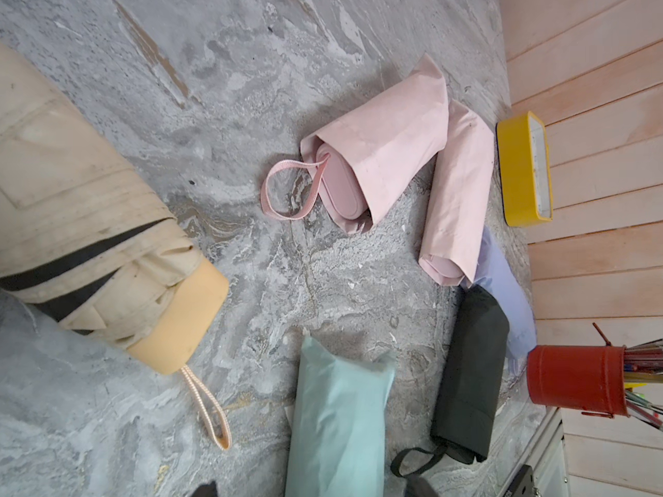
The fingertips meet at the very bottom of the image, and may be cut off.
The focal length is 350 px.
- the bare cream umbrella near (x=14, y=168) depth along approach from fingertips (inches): 2
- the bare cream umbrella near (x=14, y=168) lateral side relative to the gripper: left
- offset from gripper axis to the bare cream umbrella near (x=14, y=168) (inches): left 4 / up 3
